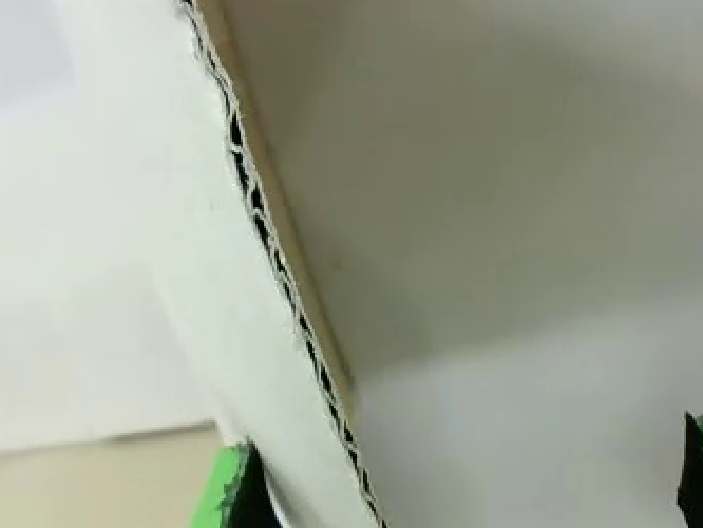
Could you tell me how far apart the spot at pixel column 552, row 526 and the spot at pixel column 51, row 486 really are? 21.9 centimeters
Give the depth of the spot at pixel column 687, row 404 relative to the camera. 27.5 centimeters
Tell me the distance from the viewpoint to the spot at pixel column 55, row 303. 31.9 centimeters
